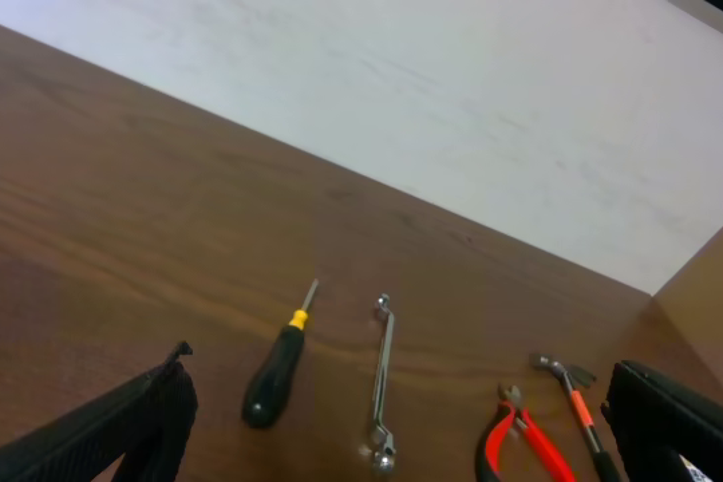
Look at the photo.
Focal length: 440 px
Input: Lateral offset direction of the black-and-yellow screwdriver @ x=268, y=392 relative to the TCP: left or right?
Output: Easy: left.
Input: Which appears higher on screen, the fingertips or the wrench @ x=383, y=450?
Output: In the picture, the fingertips appear higher than the wrench @ x=383, y=450.
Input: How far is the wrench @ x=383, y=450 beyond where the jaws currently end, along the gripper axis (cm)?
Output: The wrench @ x=383, y=450 is 11.7 centimetres ahead.
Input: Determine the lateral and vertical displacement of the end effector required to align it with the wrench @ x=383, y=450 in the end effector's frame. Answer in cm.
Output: The sideways and vertical offset from the gripper's axis to the wrench @ x=383, y=450 is 0.9 centimetres to the left and 15.8 centimetres down.
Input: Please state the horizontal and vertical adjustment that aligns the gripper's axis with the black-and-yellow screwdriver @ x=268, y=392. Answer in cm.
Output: Move 7.6 centimetres to the left and 11.6 centimetres down.
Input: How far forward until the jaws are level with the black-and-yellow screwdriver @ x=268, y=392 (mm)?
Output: That'd be 121 millimetres.
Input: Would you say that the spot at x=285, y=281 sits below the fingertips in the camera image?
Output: No.
